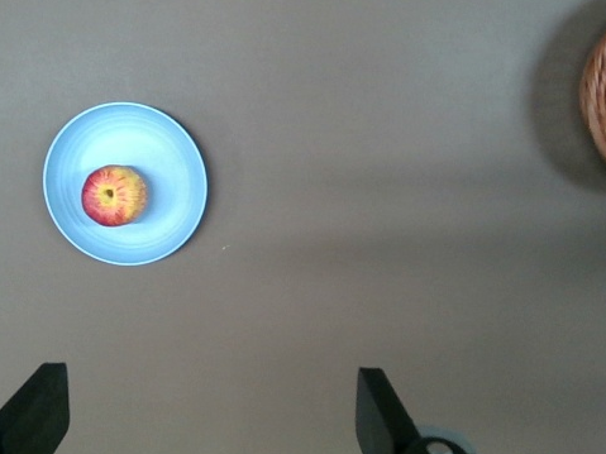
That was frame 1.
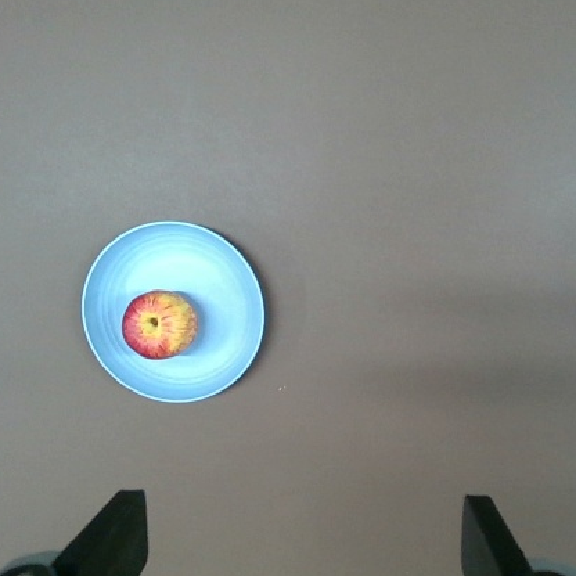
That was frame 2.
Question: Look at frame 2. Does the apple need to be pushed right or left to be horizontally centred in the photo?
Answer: right

